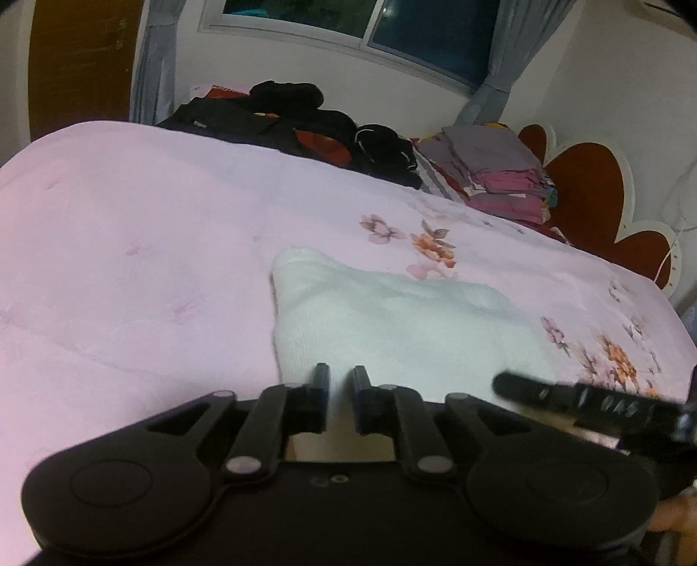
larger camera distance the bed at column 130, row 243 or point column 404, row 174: Point column 404, row 174.
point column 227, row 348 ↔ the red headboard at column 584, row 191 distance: 1.8m.
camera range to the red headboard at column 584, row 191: 1.3m.
